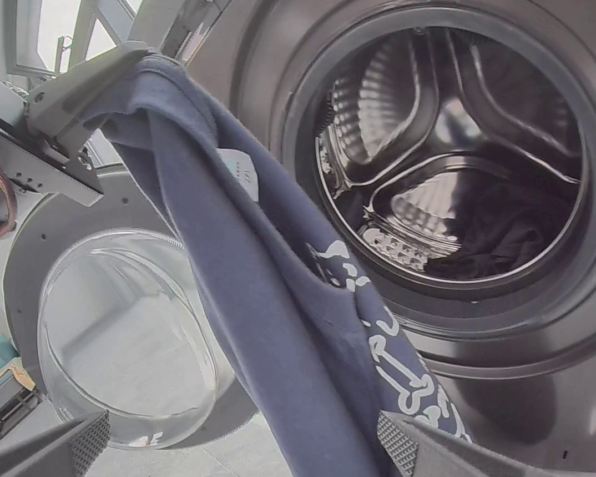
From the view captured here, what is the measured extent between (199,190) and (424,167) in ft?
1.622

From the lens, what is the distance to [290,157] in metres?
0.311

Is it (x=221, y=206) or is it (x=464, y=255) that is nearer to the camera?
(x=221, y=206)

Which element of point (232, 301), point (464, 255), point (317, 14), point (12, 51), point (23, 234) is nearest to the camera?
point (232, 301)

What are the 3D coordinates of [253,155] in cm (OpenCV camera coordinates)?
(-2.1, -4.1, 14.0)

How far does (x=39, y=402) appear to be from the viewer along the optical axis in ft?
5.192

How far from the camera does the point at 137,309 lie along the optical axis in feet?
1.035

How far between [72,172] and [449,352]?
410mm

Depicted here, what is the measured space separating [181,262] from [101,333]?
0.159 m

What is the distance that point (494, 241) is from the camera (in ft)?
1.194

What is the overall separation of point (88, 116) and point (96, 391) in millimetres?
401

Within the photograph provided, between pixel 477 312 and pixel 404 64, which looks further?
pixel 404 64

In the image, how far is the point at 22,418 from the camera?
4.733 ft

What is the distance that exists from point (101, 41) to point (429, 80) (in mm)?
1963

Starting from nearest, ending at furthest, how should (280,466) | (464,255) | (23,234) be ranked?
(23,234) < (464,255) < (280,466)

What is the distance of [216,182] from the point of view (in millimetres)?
126

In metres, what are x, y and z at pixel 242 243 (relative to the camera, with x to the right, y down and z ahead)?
(-0.024, 0.002, 0.125)

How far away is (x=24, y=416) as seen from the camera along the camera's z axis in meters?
1.460

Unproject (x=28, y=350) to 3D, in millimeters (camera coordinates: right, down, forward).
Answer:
(-394, 161, 287)

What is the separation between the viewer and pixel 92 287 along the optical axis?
29.8cm

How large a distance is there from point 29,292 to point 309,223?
1.316ft

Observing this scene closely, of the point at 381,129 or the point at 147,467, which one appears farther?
the point at 147,467

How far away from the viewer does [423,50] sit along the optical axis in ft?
1.346
